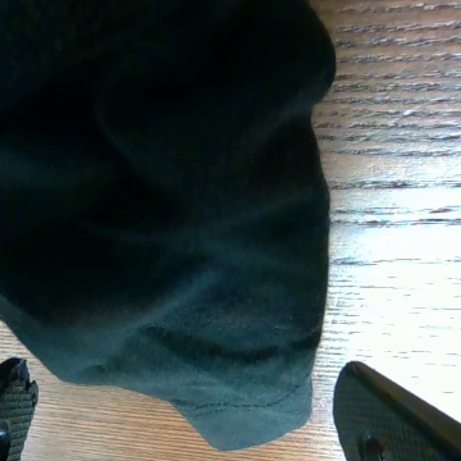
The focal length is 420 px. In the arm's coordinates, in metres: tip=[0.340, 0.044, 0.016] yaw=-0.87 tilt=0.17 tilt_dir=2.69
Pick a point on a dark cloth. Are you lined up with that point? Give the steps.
Dark cloth: pixel (49, 164)
Going straight down, the gripper lands at: (184, 369)
Offset right in the picture ≈ -0.026 m
Offset up in the picture ≈ 0.050 m
Picture right, in the arm's axes = (cos(yaw), sin(yaw)) = (cos(-0.87), sin(-0.87)) = (0.645, -0.764)
Picture up, in the arm's axes = (-sin(yaw), cos(yaw)) = (0.764, 0.645)
Move = offset right × picture right + offset up × picture up = -0.026 × (0.645, -0.764) + 0.050 × (0.764, 0.645) = (0.021, 0.052) m
New position = tip + move = (0.340, 0.044) + (0.021, 0.052) = (0.361, 0.096) m
Distance to move = √(0.021² + 0.052²) = 0.056 m
Lined up (within 0.02 m)? 0.056 ≥ 0.02, so no
